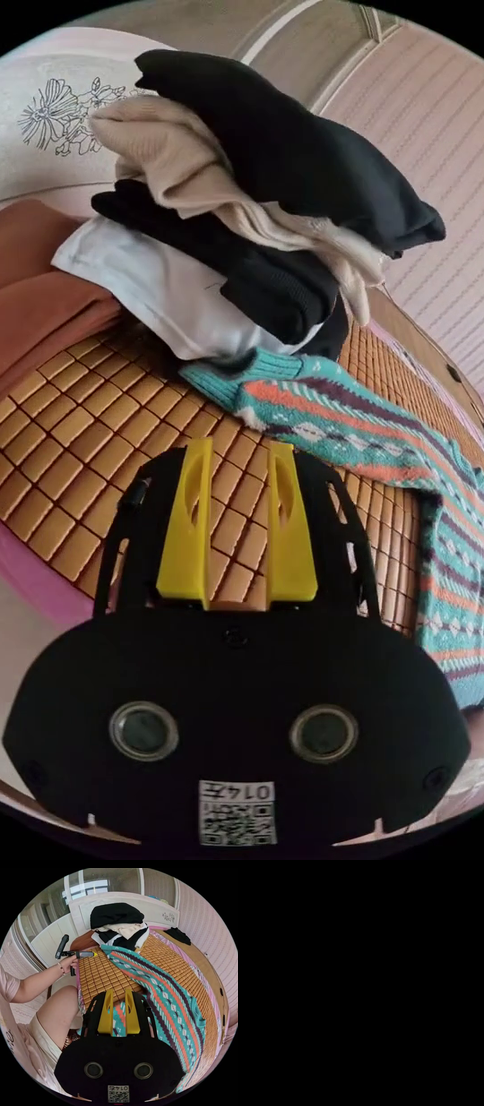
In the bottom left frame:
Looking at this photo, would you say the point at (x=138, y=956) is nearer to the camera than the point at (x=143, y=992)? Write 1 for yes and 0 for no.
0
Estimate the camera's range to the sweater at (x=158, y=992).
0.302 m
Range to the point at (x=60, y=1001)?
0.265 m
